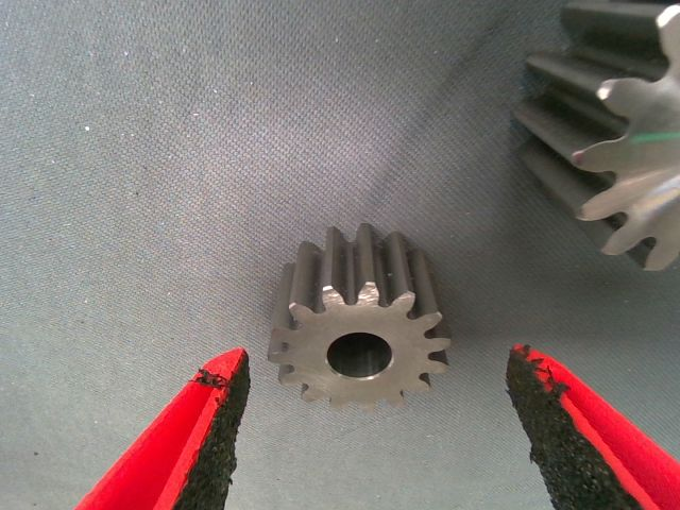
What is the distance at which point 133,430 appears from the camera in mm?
142

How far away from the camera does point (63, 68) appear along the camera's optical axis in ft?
0.267

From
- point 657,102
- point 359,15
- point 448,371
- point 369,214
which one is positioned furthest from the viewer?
point 448,371

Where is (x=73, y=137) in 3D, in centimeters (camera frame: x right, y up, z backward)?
(-6.0, 2.4, -8.9)

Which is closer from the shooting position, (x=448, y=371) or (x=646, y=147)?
(x=646, y=147)

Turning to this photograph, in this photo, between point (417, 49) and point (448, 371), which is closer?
point (417, 49)

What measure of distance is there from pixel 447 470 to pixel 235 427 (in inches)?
4.31

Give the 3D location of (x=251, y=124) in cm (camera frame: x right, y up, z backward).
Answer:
(-2.1, 2.7, -8.8)

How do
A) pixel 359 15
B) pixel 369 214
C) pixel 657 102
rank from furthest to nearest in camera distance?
1. pixel 369 214
2. pixel 359 15
3. pixel 657 102

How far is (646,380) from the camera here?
13.0 centimetres

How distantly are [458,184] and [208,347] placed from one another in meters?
0.086

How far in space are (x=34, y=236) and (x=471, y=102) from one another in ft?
0.359

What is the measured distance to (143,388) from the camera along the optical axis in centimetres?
13.1

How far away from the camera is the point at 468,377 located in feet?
0.425

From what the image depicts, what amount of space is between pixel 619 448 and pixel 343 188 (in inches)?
2.79

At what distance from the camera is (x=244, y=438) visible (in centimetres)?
14.6

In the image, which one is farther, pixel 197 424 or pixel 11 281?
pixel 11 281

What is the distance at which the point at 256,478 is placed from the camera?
0.160 m

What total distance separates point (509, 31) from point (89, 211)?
0.334 feet

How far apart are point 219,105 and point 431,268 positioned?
0.212 feet

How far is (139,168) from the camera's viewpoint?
93 mm

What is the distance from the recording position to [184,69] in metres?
0.082

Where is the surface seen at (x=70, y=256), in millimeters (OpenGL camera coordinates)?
(-72, -2, -105)
